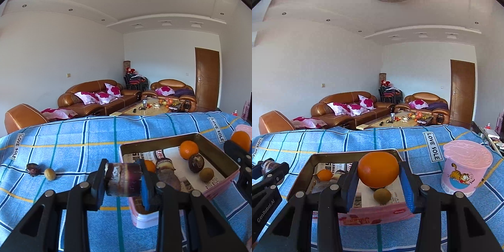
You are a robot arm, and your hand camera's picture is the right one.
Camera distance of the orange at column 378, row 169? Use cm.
Approximately 9.9 cm
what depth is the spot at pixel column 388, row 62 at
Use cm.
Approximately 407.7 cm
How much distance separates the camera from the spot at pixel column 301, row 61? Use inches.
Approximately 72.5 in
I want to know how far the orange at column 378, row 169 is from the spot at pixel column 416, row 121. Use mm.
Approximately 1729 mm
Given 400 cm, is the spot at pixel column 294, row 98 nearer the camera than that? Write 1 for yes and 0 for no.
1
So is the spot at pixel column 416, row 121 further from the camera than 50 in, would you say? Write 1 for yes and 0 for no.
1
